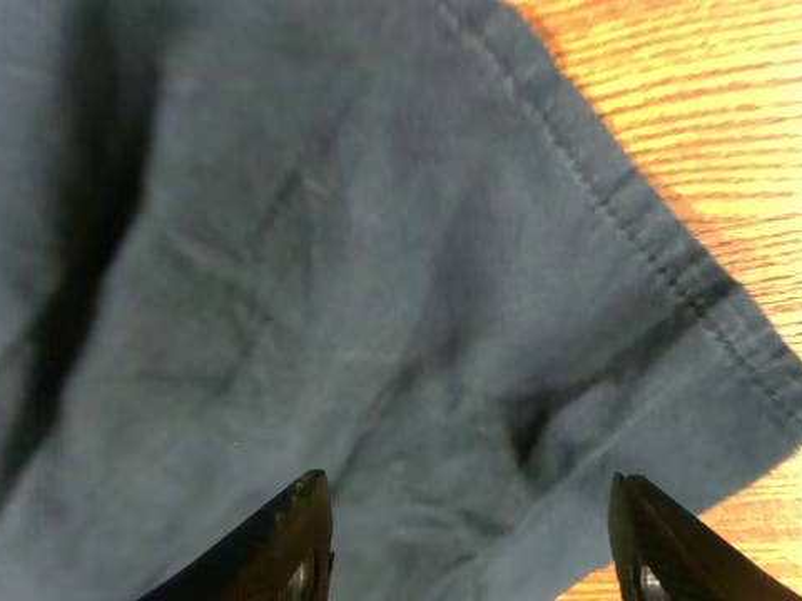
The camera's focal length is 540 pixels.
Before approaching the cloth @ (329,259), how far must I move horizontally and vertically to be lined up in cm? Digits only. Count right and up as positive.
Answer: [-3.8, +2.4]
